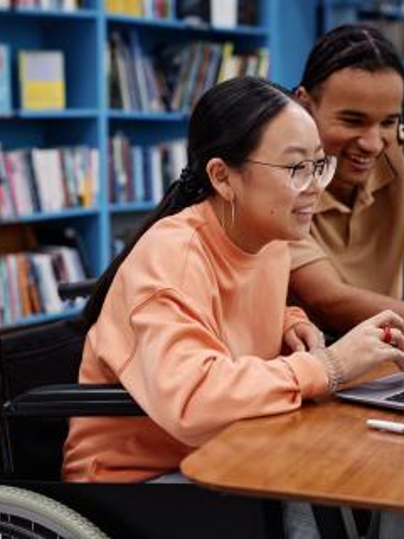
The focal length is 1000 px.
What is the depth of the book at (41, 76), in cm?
391.8
